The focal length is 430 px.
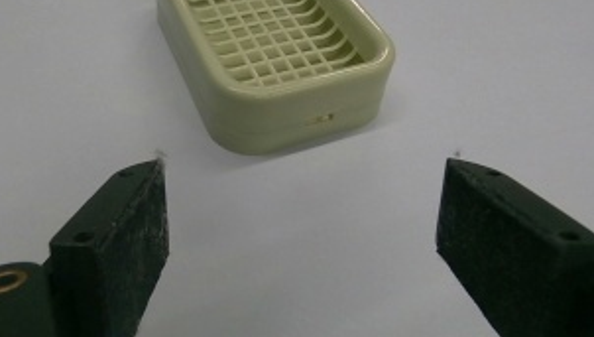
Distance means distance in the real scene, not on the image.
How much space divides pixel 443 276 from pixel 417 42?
5.61 inches

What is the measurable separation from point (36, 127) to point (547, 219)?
18.7 centimetres

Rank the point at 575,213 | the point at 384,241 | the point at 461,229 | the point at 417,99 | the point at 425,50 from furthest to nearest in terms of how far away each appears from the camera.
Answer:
1. the point at 425,50
2. the point at 417,99
3. the point at 575,213
4. the point at 384,241
5. the point at 461,229

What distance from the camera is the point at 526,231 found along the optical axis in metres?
0.077

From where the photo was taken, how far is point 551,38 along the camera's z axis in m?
0.271

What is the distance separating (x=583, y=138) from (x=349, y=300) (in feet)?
0.497

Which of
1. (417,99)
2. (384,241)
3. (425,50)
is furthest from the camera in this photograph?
(425,50)

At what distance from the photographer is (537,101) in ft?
0.765

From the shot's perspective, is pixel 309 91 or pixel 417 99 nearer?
pixel 309 91

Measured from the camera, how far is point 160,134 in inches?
7.22

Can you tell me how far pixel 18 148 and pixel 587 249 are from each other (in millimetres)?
190

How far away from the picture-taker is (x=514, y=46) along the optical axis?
10.27 inches

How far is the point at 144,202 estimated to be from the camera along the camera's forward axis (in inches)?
3.30

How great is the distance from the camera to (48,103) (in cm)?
18.5

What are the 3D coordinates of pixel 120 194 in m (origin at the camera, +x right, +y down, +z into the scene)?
(-0.035, 0.005, 0.081)

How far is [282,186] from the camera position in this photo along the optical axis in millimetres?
177

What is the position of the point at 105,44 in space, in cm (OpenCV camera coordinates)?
(-10.0, -6.5, 21.4)

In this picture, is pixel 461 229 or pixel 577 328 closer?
pixel 577 328

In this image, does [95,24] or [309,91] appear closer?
[309,91]

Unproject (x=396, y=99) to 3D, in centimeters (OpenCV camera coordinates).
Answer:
(4.9, -3.5, 21.9)

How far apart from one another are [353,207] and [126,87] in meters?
0.119

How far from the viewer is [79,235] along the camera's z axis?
6.8cm

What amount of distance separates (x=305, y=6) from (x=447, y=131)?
0.097 metres
